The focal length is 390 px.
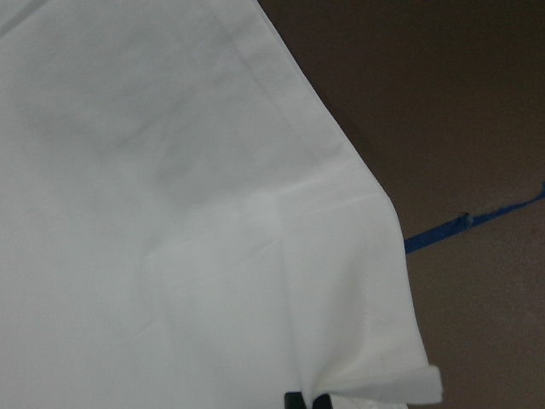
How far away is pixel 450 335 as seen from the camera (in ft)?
0.915

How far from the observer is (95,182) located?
0.917ft

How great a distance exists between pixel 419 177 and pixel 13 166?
0.284 m

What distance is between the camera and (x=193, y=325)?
0.904 ft

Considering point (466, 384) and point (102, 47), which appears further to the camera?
point (466, 384)

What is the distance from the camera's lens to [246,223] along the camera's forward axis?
266mm

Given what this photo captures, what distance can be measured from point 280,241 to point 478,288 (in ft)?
0.459

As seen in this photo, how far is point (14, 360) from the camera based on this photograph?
312 mm

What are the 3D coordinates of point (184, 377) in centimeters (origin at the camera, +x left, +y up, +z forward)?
(6.4, -12.5, 28.3)

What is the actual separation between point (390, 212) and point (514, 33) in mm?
129

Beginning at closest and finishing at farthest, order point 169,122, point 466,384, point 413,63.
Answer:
1. point 413,63
2. point 169,122
3. point 466,384

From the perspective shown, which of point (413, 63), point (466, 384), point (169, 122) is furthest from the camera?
point (466, 384)

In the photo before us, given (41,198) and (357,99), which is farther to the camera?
(41,198)

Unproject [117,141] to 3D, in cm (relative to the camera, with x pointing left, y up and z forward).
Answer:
(10.8, 4.2, 27.2)

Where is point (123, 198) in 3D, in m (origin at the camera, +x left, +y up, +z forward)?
(0.106, 0.004, 0.280)

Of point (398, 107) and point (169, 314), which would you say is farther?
point (169, 314)

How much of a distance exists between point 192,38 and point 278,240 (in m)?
0.140

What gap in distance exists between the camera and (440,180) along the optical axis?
25.6 centimetres

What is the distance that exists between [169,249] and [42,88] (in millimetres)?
140

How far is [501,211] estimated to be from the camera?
10.06 inches

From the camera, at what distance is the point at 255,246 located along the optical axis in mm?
263

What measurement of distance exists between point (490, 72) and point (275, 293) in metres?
0.191

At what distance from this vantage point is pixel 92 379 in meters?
0.307
